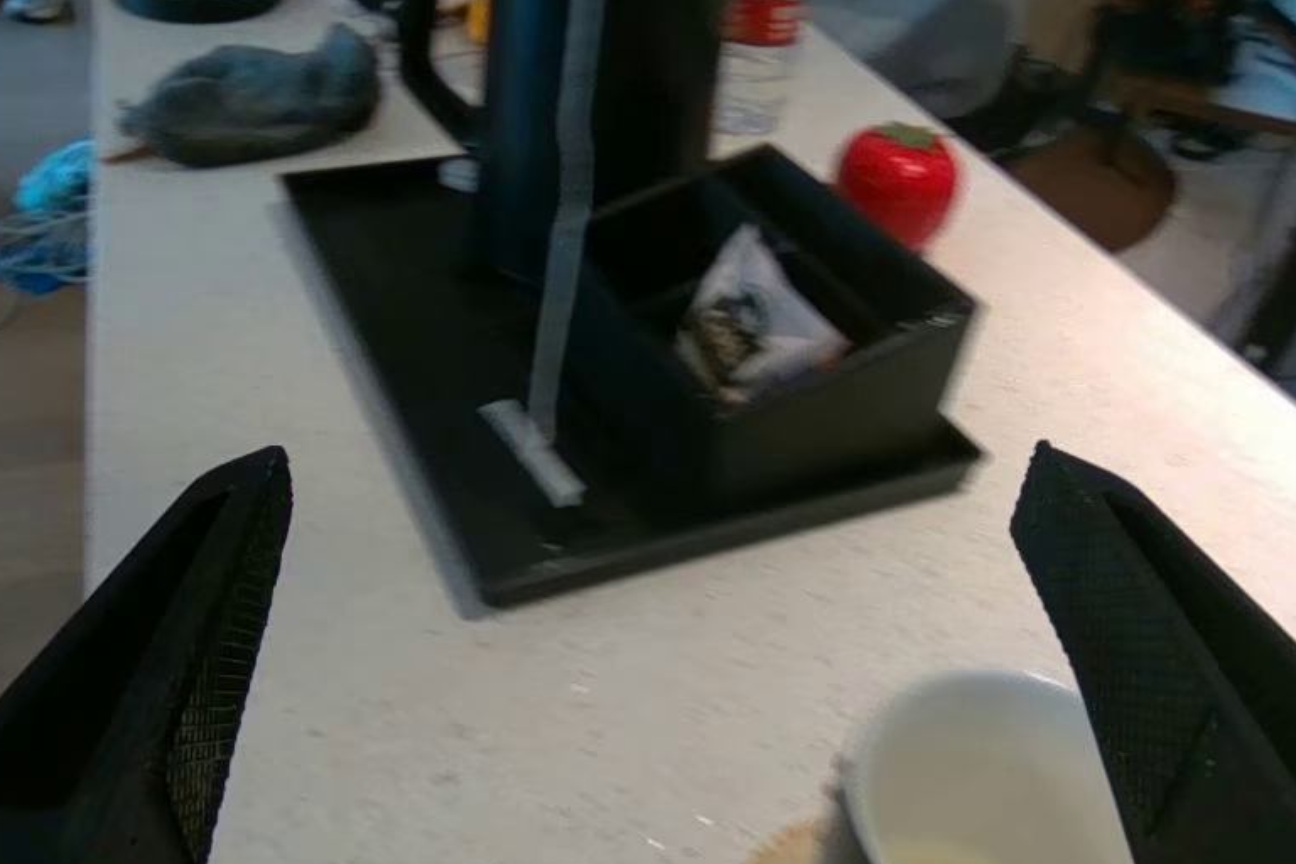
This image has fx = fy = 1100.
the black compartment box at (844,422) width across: 19.1 centimeters
